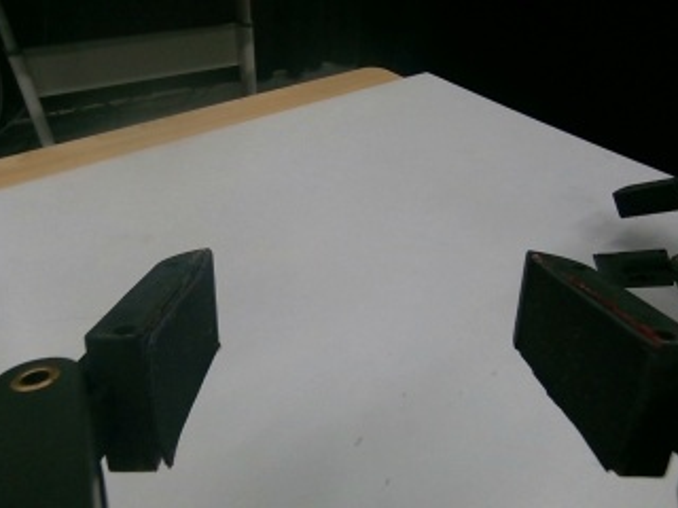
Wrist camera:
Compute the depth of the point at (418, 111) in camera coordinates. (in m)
~0.501 meters
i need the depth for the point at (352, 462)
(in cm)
~21.2 centimeters
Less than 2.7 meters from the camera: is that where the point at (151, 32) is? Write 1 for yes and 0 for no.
1
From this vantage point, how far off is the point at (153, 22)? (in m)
~1.413 meters
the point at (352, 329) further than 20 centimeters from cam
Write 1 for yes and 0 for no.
1
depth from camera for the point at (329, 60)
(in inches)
~85.3 inches
